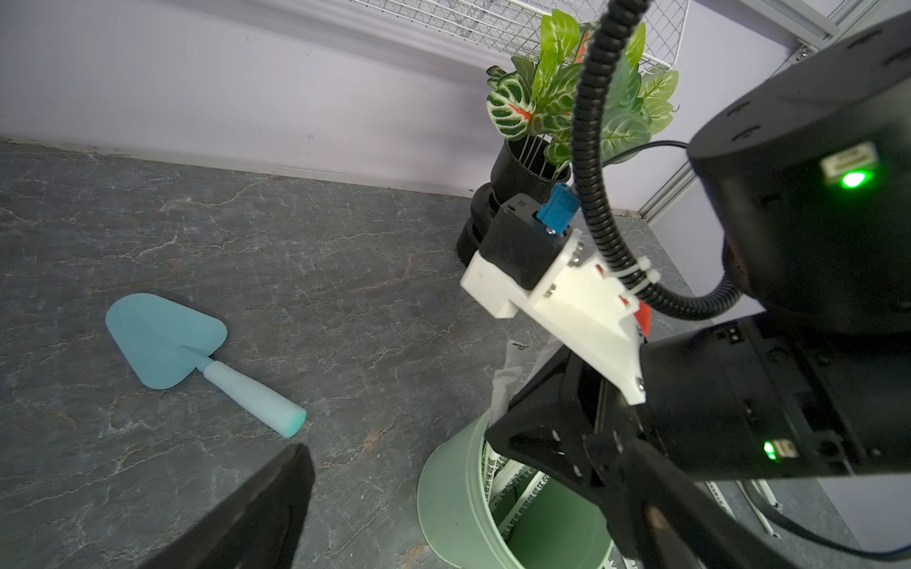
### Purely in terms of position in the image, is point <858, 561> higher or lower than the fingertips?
lower

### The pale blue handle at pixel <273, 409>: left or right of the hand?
left

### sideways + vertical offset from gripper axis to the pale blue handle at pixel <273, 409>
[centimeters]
left by 17, down by 14

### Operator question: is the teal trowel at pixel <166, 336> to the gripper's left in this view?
yes

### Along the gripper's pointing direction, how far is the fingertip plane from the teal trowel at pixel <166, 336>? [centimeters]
19

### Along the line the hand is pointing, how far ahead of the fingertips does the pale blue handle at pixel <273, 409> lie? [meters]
0.14

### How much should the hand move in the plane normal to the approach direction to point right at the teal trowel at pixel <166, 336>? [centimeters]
left by 28, down by 10

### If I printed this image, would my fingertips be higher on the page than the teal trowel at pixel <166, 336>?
no

